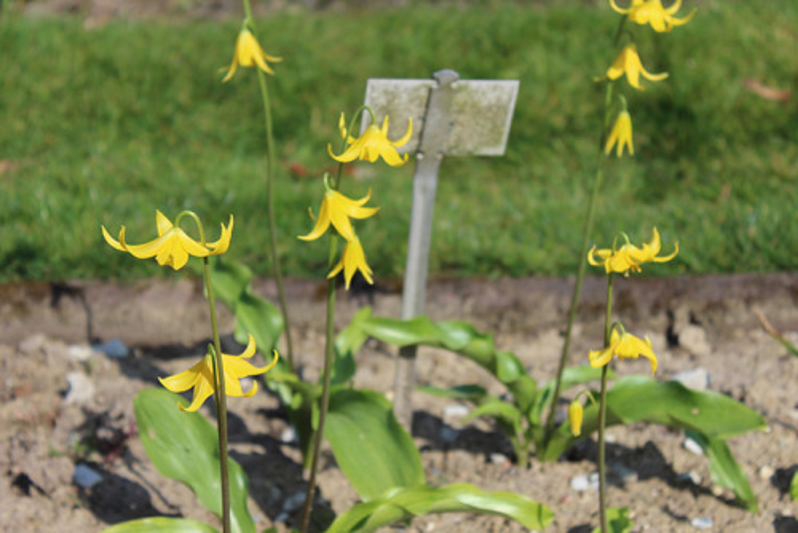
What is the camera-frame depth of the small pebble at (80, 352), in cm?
348.0
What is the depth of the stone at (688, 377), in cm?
331.1
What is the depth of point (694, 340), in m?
3.568
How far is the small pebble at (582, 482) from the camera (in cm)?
291.4
